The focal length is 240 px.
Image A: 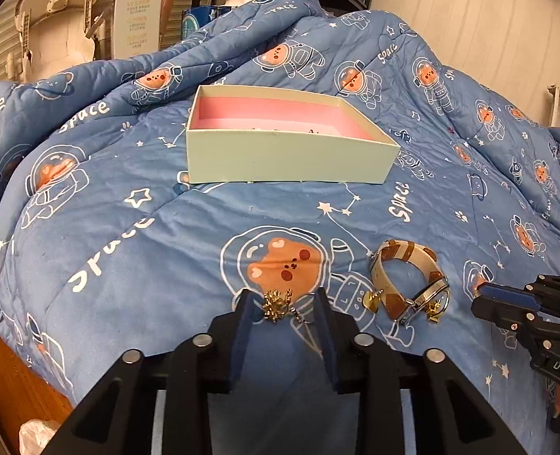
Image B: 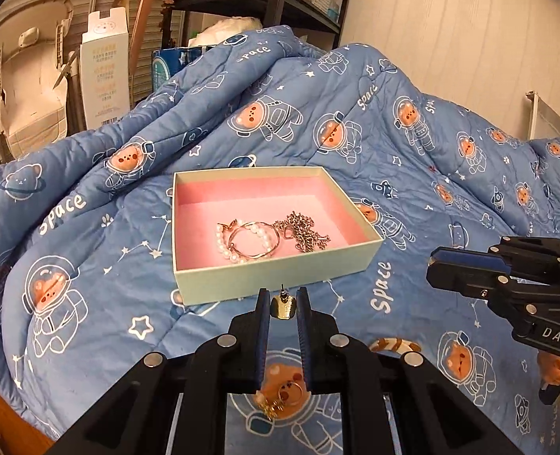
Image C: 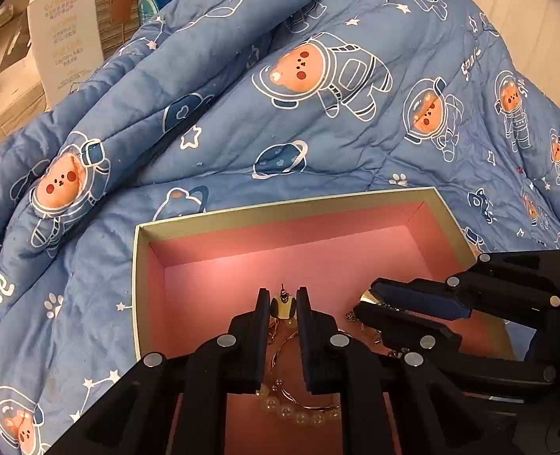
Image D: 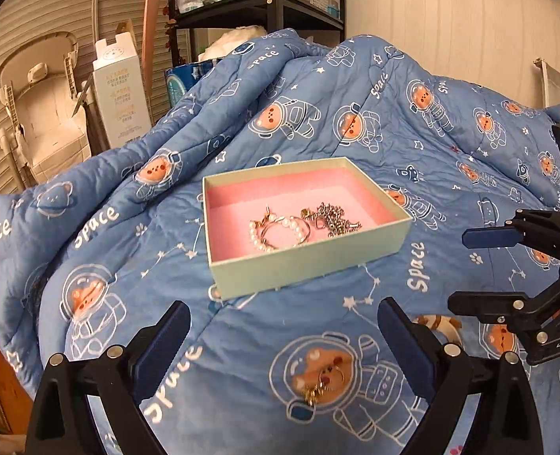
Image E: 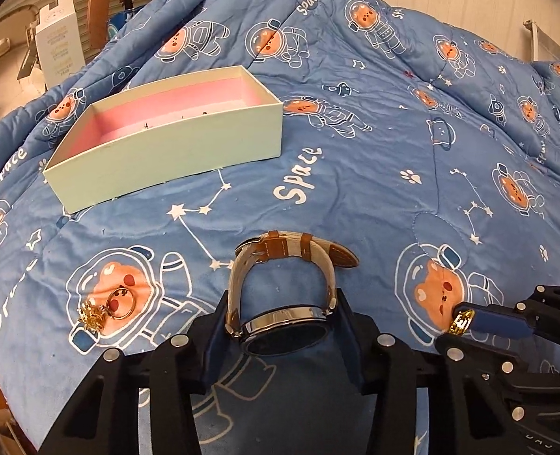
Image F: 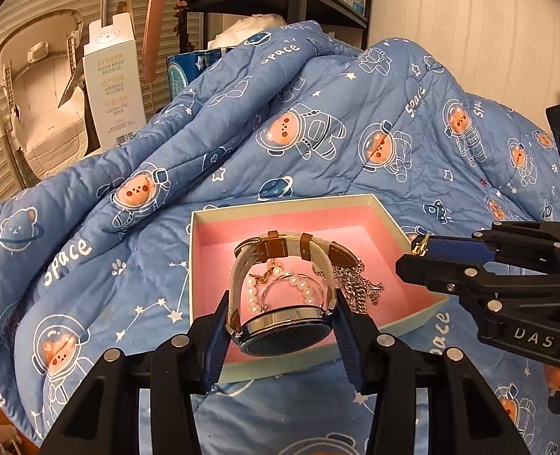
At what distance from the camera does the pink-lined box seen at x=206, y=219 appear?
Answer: Approximately 23.1cm.
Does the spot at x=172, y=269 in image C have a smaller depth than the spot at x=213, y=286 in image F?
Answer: Yes.
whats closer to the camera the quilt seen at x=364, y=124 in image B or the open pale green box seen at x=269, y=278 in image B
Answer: The open pale green box.
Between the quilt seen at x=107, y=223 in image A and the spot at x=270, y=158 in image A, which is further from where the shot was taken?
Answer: The spot at x=270, y=158 in image A.
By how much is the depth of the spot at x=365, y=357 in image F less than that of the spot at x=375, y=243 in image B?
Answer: 15.9cm.
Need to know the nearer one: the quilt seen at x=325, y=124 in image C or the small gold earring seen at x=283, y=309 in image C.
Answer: The small gold earring.
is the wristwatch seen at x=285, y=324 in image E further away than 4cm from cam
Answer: Yes.
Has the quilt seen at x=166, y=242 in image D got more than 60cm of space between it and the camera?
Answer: No.
